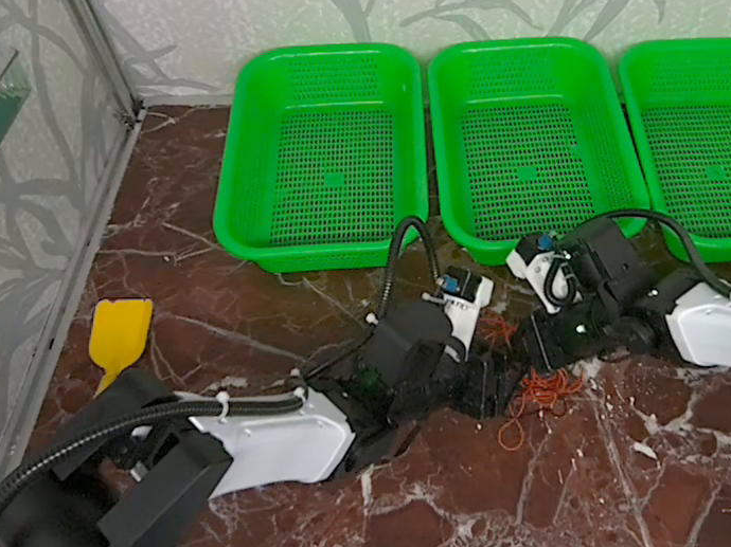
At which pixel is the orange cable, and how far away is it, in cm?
(574, 407), 92.0 cm
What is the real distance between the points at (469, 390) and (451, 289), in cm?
10.5
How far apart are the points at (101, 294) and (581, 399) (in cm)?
62.6
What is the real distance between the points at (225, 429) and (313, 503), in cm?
39.3
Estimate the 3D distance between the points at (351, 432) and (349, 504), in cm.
25.8
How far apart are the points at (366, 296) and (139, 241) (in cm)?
33.0
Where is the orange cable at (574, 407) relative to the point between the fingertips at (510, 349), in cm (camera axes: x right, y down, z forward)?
7.7, 7.0, 0.6
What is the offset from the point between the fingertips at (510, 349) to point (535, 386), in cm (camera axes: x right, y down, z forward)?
2.9, 4.0, -1.2
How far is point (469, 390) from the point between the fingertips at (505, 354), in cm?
10.5
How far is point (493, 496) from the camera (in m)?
0.859
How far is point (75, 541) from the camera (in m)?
0.447
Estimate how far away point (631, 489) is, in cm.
85.7
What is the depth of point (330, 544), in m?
0.821
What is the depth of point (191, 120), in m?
1.225
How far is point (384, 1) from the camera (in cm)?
114.3
